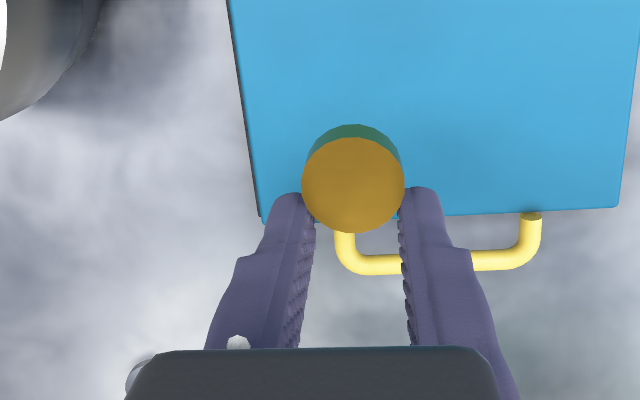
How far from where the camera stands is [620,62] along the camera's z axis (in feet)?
0.62

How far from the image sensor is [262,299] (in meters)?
0.11

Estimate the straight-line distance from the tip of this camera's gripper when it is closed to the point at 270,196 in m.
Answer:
0.06

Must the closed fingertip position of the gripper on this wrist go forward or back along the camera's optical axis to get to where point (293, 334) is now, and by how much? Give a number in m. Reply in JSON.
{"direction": "back", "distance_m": 0.048}

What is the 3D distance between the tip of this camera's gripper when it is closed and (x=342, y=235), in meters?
0.05

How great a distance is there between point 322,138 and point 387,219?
1.12 inches

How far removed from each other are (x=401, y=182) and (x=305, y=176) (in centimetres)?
2.6

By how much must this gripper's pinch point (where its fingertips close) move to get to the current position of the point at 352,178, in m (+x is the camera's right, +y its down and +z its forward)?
(-0.002, -0.010, -0.018)

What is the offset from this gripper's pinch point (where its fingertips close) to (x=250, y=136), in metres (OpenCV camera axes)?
(-0.036, -0.028, 0.040)

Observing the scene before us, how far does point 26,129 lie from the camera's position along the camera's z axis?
0.803 ft

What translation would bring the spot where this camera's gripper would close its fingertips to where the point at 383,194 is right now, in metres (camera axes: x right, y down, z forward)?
(0.006, -0.006, -0.016)

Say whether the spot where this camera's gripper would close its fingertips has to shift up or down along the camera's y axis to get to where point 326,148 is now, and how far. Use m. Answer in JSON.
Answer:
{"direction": "up", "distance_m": 0.018}

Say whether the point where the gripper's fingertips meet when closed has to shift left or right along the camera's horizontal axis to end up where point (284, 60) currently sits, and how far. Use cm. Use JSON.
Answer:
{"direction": "left", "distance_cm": 2.3}

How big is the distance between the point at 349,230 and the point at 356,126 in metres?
0.03

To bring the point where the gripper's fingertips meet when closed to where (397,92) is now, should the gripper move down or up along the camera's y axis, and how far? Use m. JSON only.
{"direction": "up", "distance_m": 0.042}

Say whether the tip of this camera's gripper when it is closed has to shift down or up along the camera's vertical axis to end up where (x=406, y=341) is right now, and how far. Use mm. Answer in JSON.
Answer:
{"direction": "down", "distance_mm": 64}

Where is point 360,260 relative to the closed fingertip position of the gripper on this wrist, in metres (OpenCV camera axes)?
(0.005, 0.019, 0.052)

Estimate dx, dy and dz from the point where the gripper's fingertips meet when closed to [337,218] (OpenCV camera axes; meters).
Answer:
(-0.006, 0.000, -0.012)

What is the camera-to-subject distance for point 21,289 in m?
0.28

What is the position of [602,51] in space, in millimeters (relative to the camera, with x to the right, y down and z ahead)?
(94, -49, 187)
